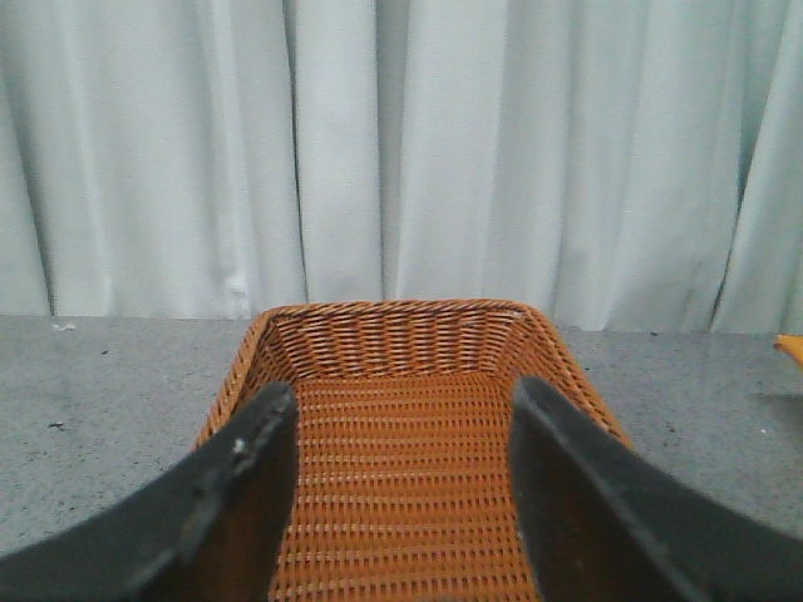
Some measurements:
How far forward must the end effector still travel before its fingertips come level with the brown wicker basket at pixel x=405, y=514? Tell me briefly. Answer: Still 0.199 m.
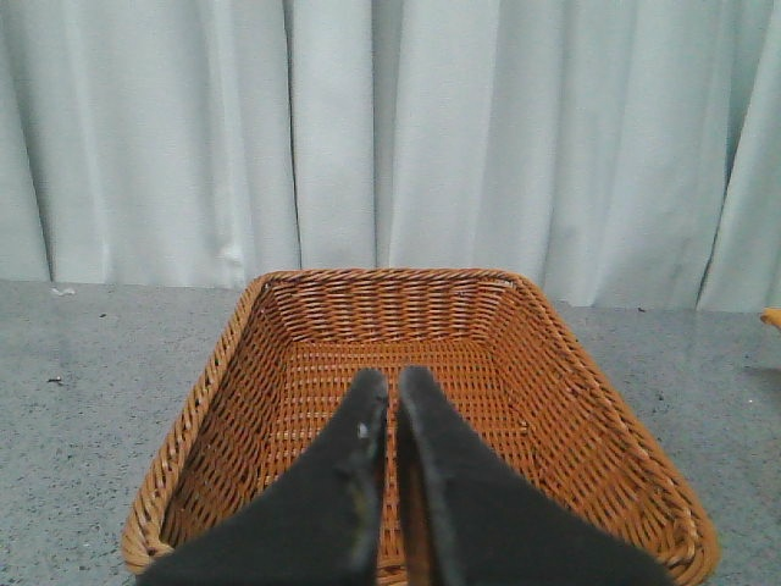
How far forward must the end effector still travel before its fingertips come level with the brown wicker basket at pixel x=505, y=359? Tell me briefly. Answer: Still 0.323 m.
